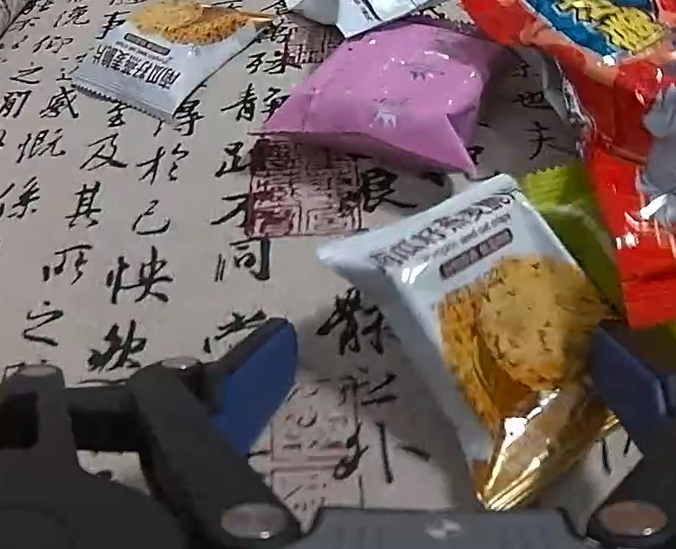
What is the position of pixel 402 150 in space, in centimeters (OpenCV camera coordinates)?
(2.0, -3.9, 20.3)

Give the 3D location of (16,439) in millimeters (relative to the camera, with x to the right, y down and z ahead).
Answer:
(-49, 26, 89)

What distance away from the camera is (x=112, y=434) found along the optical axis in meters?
0.093

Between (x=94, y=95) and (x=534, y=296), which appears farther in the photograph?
(x=94, y=95)

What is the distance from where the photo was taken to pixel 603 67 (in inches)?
6.50

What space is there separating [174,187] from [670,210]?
0.156 m

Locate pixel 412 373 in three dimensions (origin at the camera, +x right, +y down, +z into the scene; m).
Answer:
(0.019, 0.026, 0.166)

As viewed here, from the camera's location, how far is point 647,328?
0.139 meters

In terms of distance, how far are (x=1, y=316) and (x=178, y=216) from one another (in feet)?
0.221

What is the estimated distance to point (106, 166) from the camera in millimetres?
225

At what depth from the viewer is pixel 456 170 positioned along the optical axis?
0.200 metres

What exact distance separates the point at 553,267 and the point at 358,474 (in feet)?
0.229

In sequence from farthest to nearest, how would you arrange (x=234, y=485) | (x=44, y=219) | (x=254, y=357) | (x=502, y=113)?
(x=502, y=113) > (x=44, y=219) > (x=254, y=357) > (x=234, y=485)

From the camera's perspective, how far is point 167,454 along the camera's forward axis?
78 millimetres

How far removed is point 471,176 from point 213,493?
0.163 meters

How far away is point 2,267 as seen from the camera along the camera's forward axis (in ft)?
0.639

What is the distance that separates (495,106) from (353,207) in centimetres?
7.5

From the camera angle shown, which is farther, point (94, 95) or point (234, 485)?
point (94, 95)

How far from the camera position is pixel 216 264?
0.634ft

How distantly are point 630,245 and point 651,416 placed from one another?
0.208 ft

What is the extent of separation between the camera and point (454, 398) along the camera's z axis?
143mm

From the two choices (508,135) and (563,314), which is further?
(508,135)

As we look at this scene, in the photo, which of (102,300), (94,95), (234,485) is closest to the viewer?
(234,485)
